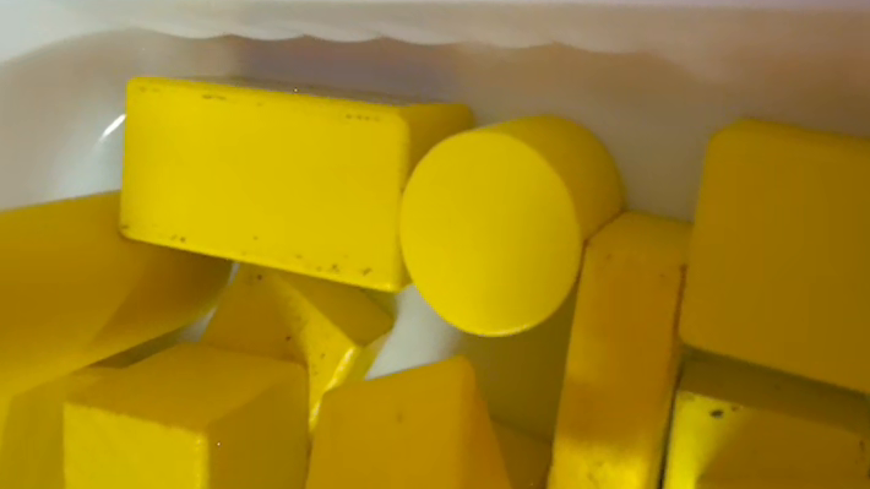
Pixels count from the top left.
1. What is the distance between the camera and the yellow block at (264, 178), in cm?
14.1cm.
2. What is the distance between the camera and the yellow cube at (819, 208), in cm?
10.9cm.
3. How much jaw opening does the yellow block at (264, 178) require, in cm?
2.8cm.
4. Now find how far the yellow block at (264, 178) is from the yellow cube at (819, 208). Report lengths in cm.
8.8cm.
